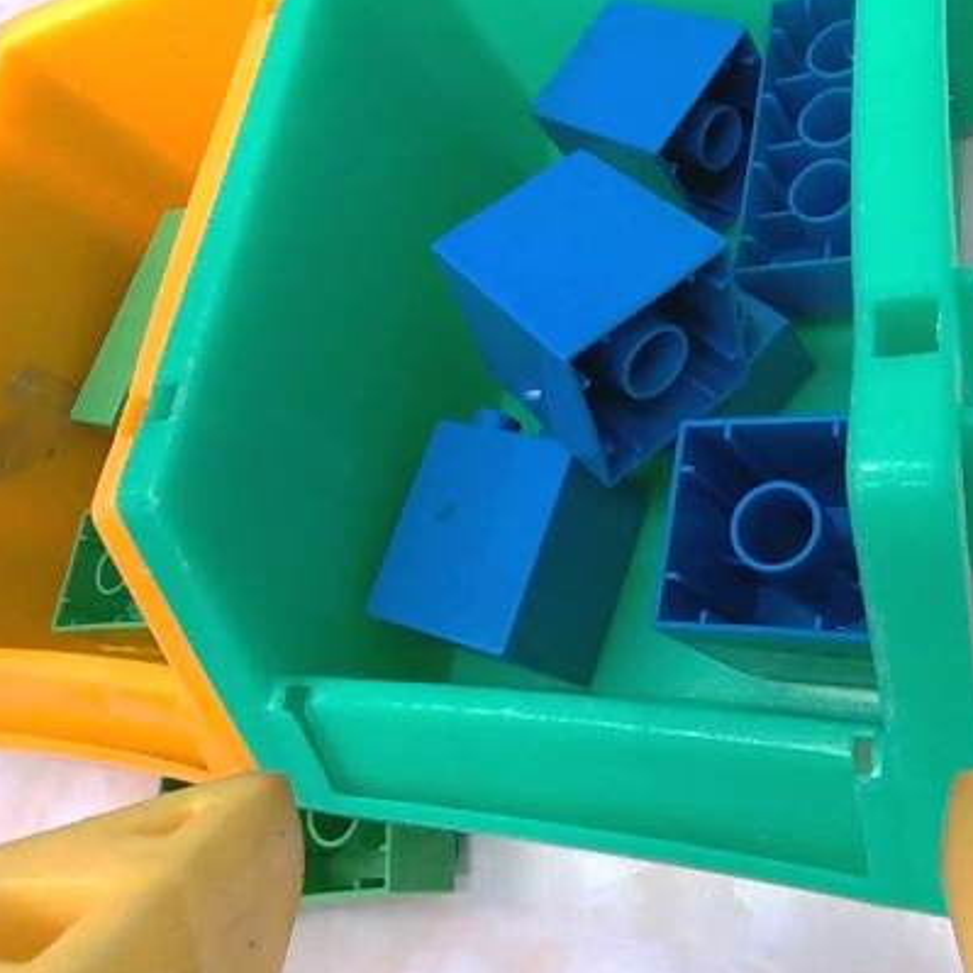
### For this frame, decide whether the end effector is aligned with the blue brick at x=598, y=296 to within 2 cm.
no

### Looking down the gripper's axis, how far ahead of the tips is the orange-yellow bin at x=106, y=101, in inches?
8.0 in

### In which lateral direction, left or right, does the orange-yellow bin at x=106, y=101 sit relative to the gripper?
left

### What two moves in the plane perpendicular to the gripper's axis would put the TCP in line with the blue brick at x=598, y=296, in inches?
0.1 in to the left, 1.3 in up

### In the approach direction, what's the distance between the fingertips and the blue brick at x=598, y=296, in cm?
6.7 cm

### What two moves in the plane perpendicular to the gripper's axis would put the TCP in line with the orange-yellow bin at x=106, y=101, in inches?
5.4 in to the left, 1.9 in up

